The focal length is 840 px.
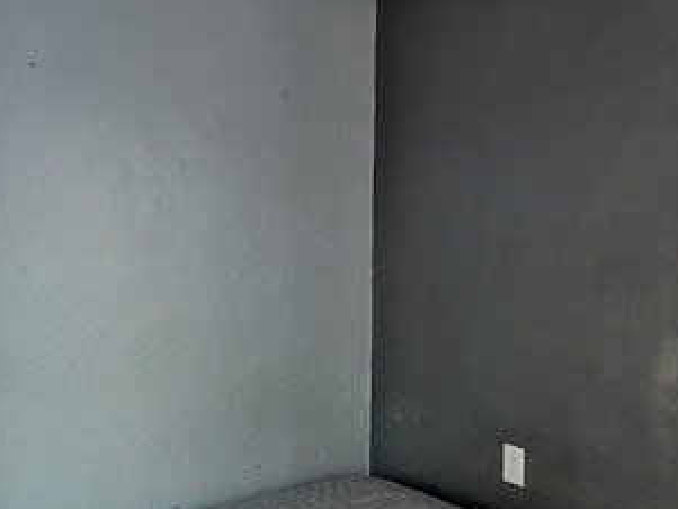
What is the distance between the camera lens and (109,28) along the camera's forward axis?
8.24ft

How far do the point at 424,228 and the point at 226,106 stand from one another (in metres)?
0.80

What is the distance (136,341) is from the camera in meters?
2.61

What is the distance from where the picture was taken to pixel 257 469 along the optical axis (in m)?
2.91

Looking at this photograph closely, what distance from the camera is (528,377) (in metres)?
2.61

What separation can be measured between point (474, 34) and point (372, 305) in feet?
3.45

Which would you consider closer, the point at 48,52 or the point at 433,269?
the point at 48,52

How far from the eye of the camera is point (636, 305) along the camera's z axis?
7.58 feet

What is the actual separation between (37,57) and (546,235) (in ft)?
5.17

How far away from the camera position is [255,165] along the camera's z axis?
9.34ft

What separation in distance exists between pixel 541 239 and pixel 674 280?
444mm

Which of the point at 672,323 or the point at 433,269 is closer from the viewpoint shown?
the point at 672,323

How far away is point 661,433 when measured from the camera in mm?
2259

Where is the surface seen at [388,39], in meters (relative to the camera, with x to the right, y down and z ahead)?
(0.18, -0.79, 3.08)

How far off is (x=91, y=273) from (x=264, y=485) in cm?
98

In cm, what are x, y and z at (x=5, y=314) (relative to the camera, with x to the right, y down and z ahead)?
(-93, 17, 237)

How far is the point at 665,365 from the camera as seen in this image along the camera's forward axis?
2.25m

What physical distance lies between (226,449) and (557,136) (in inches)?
58.0

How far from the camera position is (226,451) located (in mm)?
2824

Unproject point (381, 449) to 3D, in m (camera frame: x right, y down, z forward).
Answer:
(0.16, 0.72, 3.14)
